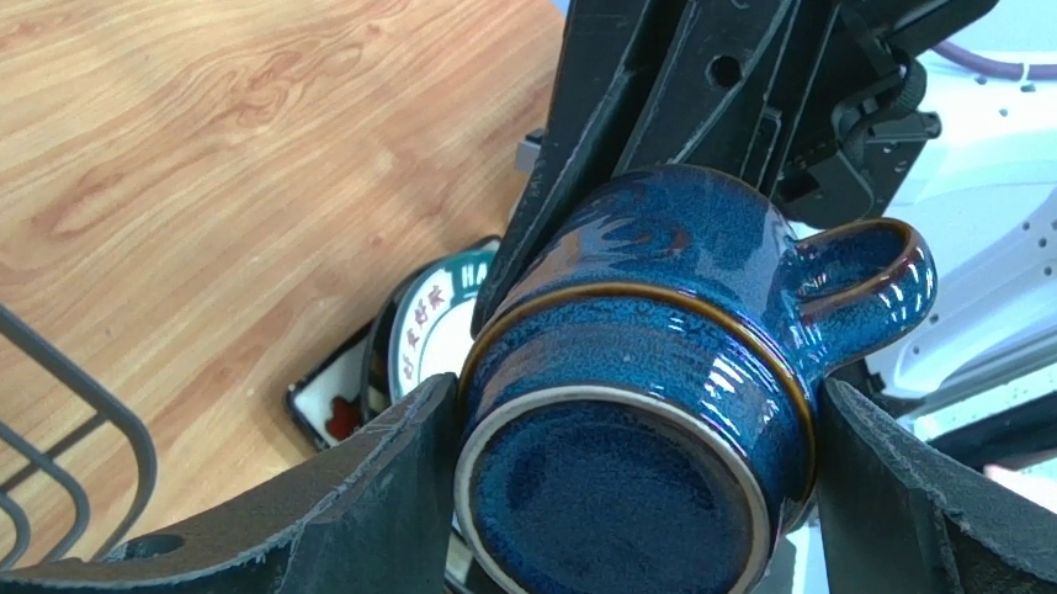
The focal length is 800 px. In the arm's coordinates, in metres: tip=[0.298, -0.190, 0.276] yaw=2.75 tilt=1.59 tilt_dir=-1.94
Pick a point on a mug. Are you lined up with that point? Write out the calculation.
Mug: pixel (641, 369)
Where the gripper would land if lowered straight down: (640, 402)
Gap right in the image ~ -0.022 m
Gap up in the image ~ -0.017 m (measured in the arm's xy plane; from this camera angle, the point appears above the landing spot)
Image right, in the arm's axes = (cos(yaw), sin(yaw)) = (cos(2.75), sin(2.75)) = (-0.924, 0.382)
Image up, in the arm's axes = (-sin(yaw), cos(yaw)) = (-0.382, -0.924)
Move = gap right * image right + gap up * image up = -0.022 * (-0.924, 0.382) + (-0.017) * (-0.382, -0.924) = (0.027, 0.007) m
New position = tip + move = (0.298, -0.190) + (0.027, 0.007) = (0.325, -0.183) m
Length of the move = sqrt(0.027**2 + 0.007**2) = 0.028 m
Lined up (within 0.02 m)? 0.028 >= 0.02, so no
